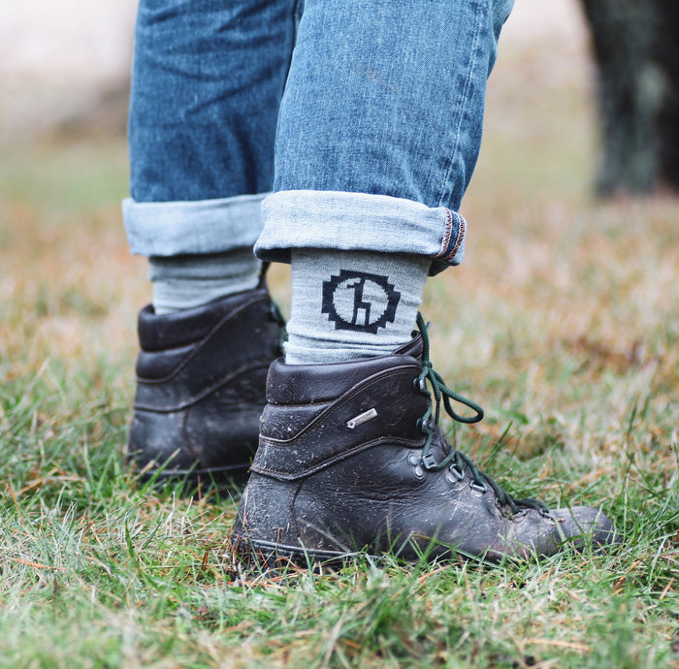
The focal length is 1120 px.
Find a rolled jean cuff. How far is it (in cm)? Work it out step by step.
Location: (360, 227)
Endpoints: (263, 217), (465, 233)
Apparent size = sqrt((465 - 263)^2 + (233 - 217)^2) = 203 px
Real size: about 15.0 cm
Depth = focal length * real size / apparent size = 1120 * 15.0 / 203 = 82.8 cm
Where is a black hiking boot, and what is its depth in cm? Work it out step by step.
Location: (383, 474)
Endpoints: (261, 442), (613, 535)
Apparent size = sqrt((613 - 261)^2 + (535 - 442)^2) = 364 px
Real size: about 28.6 cm
Depth = focal length * real size / apparent size = 1120 * 28.6 / 364 = 88.0 cm
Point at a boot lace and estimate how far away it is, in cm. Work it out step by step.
Location: (453, 453)
Endpoints: (418, 313), (513, 513)
Apparent size = sqrt((513 - 418)^2 + (513 - 313)^2) = 221 px
Real size: about 18.2 cm
Depth = focal length * real size / apparent size = 1120 * 18.2 / 221 = 92.2 cm
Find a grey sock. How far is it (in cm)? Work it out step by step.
Location: (351, 303)
Endpoints: (287, 329), (427, 272)
Apparent size = sqrt((427 - 287)^2 + (329 - 272)^2) = 151 px
Real size: about 11.6 cm
Depth = focal length * real size / apparent size = 1120 * 11.6 / 151 = 86.0 cm
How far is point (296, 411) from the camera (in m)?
0.868
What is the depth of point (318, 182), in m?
0.837
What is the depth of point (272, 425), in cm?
88.1
